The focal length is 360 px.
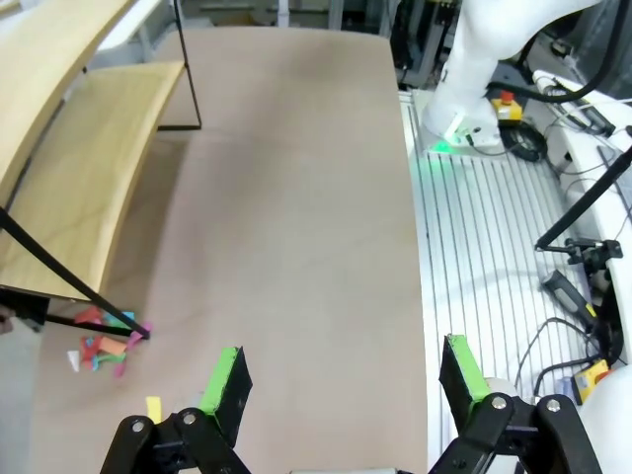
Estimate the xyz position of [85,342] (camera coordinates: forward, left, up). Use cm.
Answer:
(44.2, 35.3, -14.8)

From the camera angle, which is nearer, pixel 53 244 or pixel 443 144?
pixel 53 244

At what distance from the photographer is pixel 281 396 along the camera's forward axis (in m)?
0.444

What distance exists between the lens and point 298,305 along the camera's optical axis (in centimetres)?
50.3

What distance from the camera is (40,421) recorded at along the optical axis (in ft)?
1.230

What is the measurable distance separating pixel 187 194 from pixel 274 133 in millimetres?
198

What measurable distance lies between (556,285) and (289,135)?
0.646 metres

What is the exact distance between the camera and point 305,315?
0.498 meters

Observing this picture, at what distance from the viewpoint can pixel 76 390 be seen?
0.409 metres

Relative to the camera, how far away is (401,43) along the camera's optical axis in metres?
1.993

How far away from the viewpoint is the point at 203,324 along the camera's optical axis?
0.479 metres

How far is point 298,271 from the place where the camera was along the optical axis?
0.527m

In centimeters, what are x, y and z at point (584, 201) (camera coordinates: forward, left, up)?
(48.1, -43.7, 6.9)

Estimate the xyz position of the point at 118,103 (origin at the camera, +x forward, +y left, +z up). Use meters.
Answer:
(0.450, 0.305, 0.211)

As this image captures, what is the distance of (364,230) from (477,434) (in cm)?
49.3

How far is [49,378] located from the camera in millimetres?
408

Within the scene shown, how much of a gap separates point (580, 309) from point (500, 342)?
22.8cm

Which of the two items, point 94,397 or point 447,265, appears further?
point 447,265

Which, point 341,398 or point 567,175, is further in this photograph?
point 567,175

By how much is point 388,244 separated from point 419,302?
0.104m

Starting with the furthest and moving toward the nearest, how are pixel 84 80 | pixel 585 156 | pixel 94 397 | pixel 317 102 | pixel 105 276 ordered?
pixel 585 156 → pixel 317 102 → pixel 84 80 → pixel 94 397 → pixel 105 276

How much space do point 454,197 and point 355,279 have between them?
0.406 m

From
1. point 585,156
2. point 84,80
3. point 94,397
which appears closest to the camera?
point 94,397
